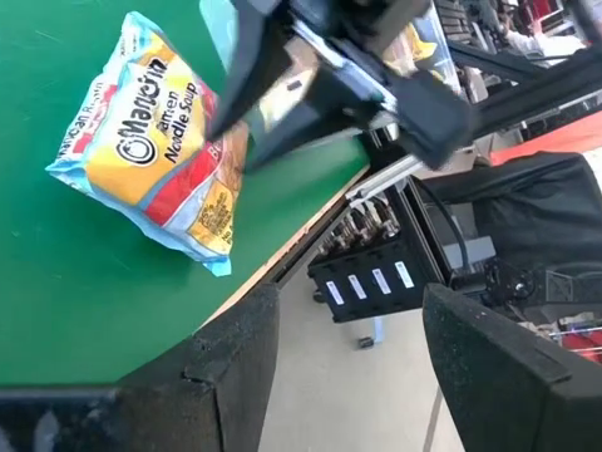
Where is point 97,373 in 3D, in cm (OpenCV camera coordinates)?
(-10.7, 7.7, 21.5)

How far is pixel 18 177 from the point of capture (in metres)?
0.21

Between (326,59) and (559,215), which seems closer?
(326,59)

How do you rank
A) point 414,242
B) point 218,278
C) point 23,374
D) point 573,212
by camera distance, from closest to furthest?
point 23,374 < point 218,278 < point 414,242 < point 573,212

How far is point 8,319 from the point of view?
19.2 centimetres

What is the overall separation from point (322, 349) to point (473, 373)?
5.582 ft

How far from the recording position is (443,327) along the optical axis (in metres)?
0.09

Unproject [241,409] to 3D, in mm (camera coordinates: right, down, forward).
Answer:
(-10, 32, 71)

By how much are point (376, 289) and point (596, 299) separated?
30.4cm

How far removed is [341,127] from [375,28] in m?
0.06

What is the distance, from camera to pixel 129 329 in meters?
0.23

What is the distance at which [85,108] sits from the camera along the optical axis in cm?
23.4

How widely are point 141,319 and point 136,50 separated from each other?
0.547 ft

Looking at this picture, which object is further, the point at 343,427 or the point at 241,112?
the point at 343,427

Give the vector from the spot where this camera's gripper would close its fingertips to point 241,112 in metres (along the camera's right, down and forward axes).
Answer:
(-0.049, -0.087, 0.133)

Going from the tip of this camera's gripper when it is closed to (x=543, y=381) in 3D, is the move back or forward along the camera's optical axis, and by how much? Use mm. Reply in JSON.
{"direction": "back", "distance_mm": 51}

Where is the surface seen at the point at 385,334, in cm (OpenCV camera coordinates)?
(45.8, 58.5, 216.4)

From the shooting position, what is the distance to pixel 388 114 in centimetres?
21.1

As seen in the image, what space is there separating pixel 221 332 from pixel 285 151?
0.17m

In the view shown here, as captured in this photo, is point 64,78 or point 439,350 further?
point 64,78

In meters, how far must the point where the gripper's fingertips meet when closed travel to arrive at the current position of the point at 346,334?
1.85

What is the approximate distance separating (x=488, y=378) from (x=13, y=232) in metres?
0.22

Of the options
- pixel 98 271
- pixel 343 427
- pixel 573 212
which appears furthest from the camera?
pixel 343 427

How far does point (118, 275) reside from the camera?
0.24 meters

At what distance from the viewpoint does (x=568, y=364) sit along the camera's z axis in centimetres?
6.2

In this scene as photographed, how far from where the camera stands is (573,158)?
4.149ft

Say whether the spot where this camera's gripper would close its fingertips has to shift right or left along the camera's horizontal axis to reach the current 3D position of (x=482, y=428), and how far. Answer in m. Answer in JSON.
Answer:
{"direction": "right", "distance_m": 0.020}
